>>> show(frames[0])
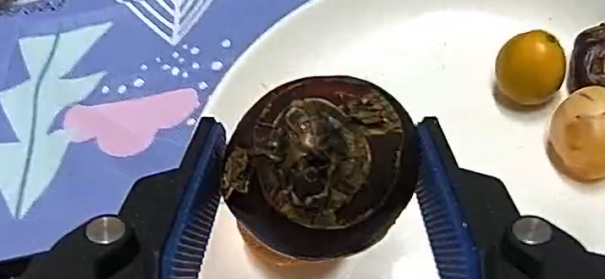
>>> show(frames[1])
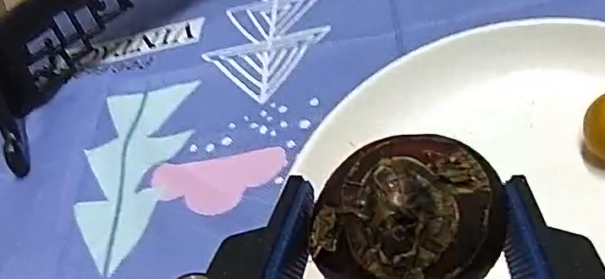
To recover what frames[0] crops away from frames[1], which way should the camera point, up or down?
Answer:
up
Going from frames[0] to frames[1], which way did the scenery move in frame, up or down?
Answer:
down
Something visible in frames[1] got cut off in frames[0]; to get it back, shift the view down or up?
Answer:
up
